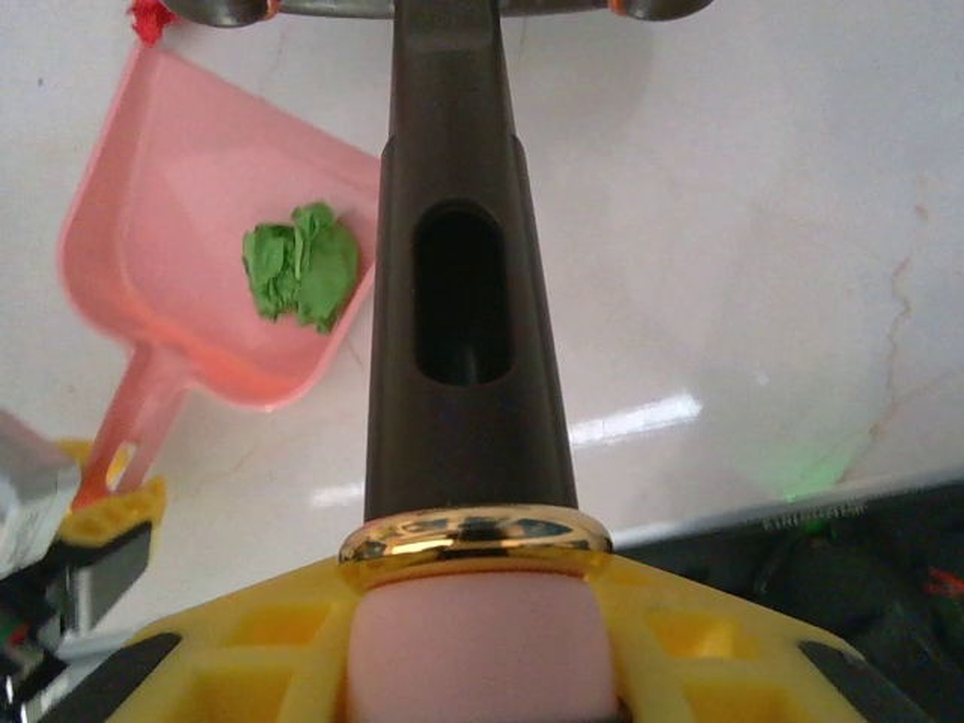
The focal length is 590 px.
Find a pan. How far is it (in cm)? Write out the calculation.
Pixel: (181, 226)
Edges: (122, 489), (276, 109)
Span in the image = sqrt((276 - 122)^2 + (489 - 109)^2) = 410 px
Actual span ≈ 18.7 cm
Distance from the camera = focal length * actual span / span in the image = 590 * 18.7 / 410 = 26.9 cm
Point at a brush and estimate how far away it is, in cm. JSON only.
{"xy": [467, 286], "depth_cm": 8.2}
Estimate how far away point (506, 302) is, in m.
0.08
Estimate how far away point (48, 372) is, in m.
0.32
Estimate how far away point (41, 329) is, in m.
0.31
